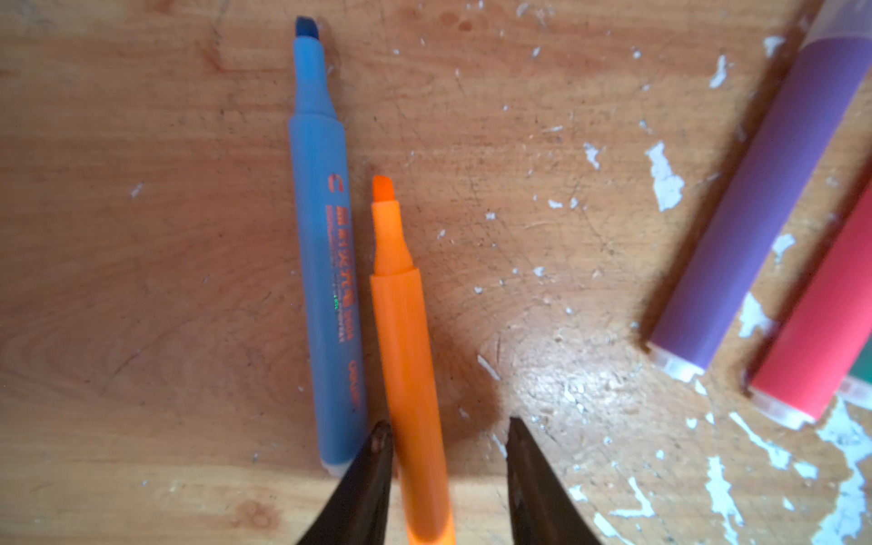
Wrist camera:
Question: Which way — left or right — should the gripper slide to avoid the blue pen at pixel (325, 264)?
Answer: Right.

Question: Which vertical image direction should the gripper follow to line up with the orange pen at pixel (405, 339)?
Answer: Up.

